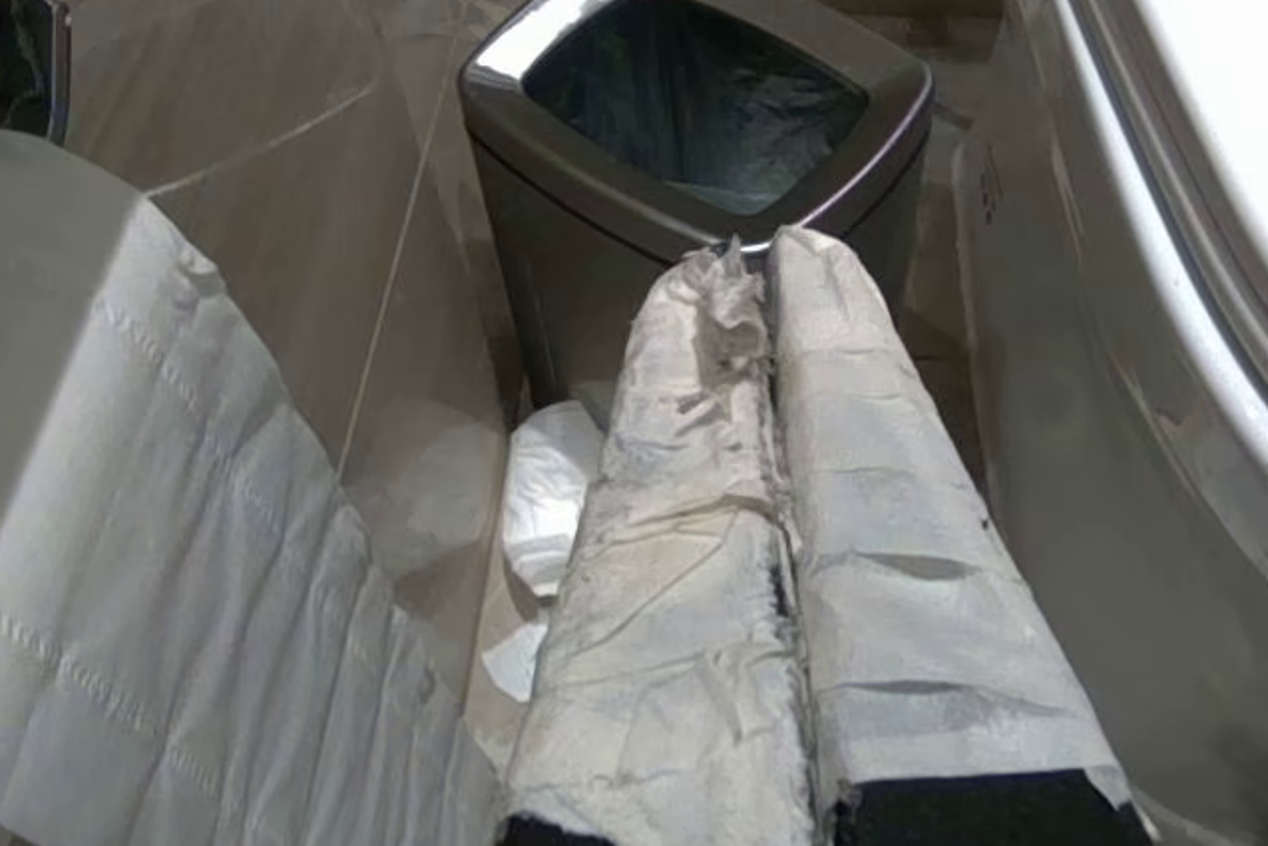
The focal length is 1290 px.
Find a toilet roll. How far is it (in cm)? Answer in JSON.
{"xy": [4, 602], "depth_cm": 18.8}
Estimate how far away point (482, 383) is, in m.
0.806
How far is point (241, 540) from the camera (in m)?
0.259
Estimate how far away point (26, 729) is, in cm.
19.1
